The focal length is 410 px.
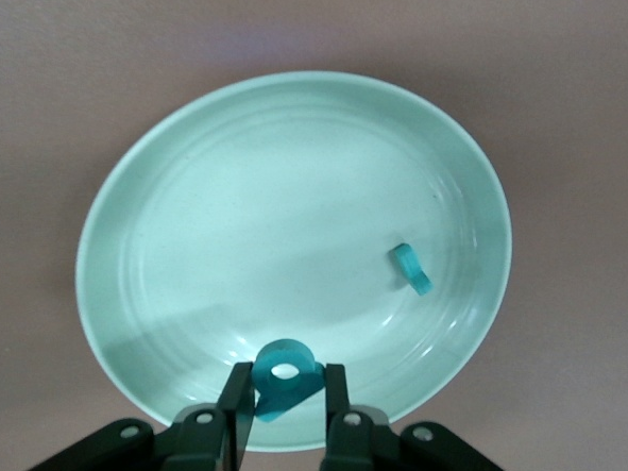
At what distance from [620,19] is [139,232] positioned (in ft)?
0.77

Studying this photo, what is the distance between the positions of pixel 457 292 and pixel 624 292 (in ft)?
0.41

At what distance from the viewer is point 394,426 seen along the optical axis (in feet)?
0.88

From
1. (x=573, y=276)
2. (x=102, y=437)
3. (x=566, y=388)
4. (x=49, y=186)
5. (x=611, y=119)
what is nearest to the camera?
(x=102, y=437)

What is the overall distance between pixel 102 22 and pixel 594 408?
15.01 inches

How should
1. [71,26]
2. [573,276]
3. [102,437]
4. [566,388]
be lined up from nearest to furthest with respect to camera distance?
[102,437]
[71,26]
[573,276]
[566,388]

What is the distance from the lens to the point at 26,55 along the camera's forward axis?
0.509 ft

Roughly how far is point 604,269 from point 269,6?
0.24 meters

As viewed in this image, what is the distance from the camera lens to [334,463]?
93mm

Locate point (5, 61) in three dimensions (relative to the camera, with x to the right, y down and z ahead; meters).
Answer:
(-0.116, -0.065, 0.155)

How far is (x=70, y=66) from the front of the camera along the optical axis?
0.16m

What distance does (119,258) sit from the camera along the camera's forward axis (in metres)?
0.18

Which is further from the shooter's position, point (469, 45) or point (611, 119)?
point (611, 119)

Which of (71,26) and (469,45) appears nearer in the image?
(71,26)

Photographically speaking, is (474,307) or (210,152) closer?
(210,152)

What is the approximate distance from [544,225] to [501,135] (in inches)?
2.44

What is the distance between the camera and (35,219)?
0.593ft

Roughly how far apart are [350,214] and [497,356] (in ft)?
0.48

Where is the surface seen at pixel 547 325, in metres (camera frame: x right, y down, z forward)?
(0.147, 0.057, 0.255)

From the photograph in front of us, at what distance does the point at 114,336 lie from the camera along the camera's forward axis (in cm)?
18.7

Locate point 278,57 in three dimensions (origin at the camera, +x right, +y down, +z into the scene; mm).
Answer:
(-14, -73, 169)

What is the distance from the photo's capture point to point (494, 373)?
10.45 inches

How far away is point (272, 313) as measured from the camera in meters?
0.21
